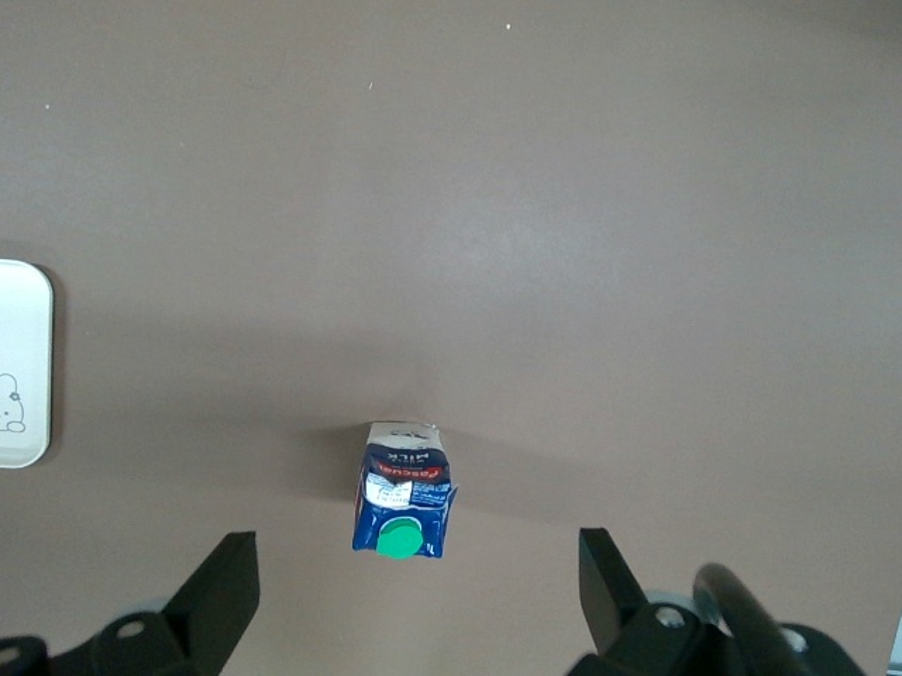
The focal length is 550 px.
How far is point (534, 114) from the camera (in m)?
0.58
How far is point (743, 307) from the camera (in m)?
0.62
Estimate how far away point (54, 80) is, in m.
0.55
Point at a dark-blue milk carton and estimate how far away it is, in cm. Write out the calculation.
Pixel: (405, 492)
Endpoints: (360, 482), (453, 498)
Size in pixels = √((453 − 360)² + (498 − 482)²) = 94 px
Physical size ≈ 7.3 cm
Depth = focal length × physical size ÷ size in pixels = 550 × 7.3 ÷ 94 = 42.7 cm
